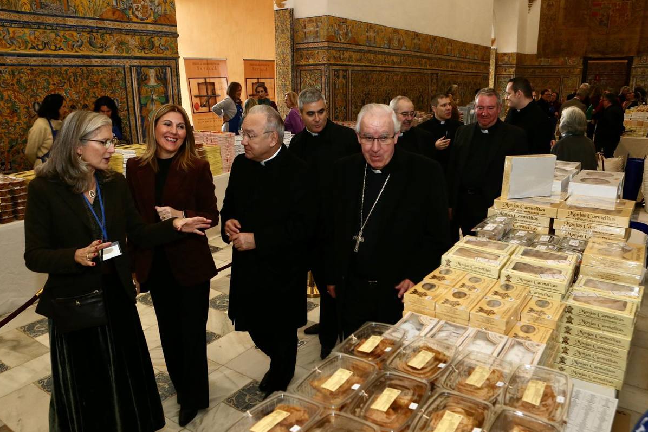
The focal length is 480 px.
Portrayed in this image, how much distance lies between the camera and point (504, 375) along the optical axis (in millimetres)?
1752

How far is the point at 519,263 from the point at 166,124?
2.21m

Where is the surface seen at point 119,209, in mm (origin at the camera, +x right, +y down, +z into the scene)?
(-1109, -35, 2595)

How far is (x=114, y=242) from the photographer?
97.8 inches

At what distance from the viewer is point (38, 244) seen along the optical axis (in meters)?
2.34

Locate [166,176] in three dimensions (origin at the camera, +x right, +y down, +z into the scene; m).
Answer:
(-1.00, -0.25, 3.02)

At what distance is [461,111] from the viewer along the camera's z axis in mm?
12273

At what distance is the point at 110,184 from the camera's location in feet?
8.44

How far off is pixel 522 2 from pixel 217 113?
56.3 feet

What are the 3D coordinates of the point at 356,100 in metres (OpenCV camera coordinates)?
(0.70, -2.51, 10.39)

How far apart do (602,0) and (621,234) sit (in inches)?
855

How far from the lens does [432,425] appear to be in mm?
1516

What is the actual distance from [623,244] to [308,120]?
105 inches

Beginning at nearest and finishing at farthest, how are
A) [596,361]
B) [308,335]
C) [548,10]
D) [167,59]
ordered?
[596,361] < [308,335] < [167,59] < [548,10]

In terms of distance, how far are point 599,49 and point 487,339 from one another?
2289 centimetres

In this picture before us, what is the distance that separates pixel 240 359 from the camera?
4094 mm

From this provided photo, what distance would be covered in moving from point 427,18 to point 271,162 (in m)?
11.8

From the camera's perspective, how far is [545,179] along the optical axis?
357 cm

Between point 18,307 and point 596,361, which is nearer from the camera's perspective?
point 596,361

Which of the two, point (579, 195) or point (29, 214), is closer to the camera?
point (29, 214)

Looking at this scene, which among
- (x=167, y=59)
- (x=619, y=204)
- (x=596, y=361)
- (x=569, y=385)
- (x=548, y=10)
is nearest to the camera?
(x=569, y=385)

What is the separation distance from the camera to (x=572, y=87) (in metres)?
21.3

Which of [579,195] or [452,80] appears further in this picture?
[452,80]
